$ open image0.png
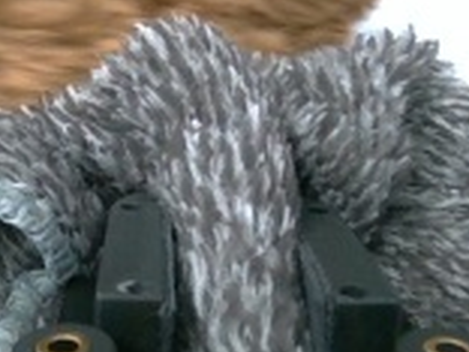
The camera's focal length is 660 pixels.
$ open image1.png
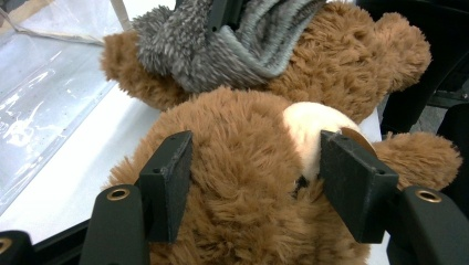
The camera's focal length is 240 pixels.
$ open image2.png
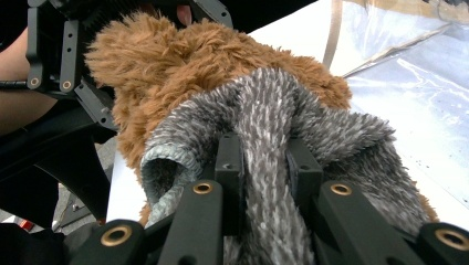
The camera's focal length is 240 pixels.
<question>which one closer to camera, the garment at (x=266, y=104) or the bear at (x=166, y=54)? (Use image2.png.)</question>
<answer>The garment.</answer>
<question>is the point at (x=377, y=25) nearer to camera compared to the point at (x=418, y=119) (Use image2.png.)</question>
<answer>No.</answer>
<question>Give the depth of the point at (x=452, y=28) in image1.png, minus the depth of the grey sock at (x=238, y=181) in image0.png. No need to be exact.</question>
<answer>9 in.</answer>
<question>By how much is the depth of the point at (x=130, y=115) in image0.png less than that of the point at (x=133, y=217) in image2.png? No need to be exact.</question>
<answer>6 in.</answer>
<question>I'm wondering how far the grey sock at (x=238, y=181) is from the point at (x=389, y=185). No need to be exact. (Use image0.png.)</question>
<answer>1 in.</answer>
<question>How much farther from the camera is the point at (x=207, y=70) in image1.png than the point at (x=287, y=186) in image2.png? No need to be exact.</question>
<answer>3 in.</answer>
